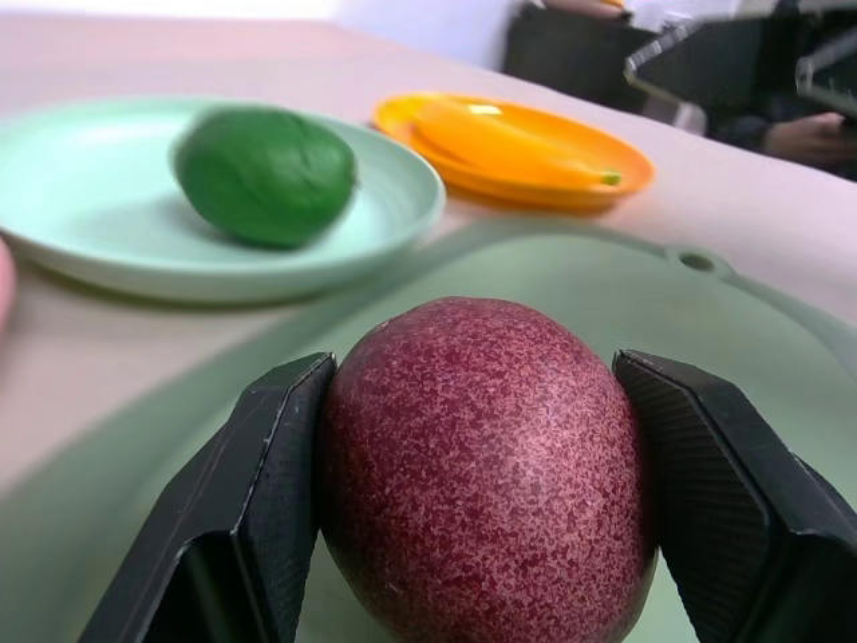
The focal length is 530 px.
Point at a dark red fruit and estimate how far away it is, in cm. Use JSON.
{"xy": [484, 489], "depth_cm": 6.9}
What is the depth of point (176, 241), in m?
0.216
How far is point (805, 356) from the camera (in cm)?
22.1
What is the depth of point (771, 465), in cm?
6.2
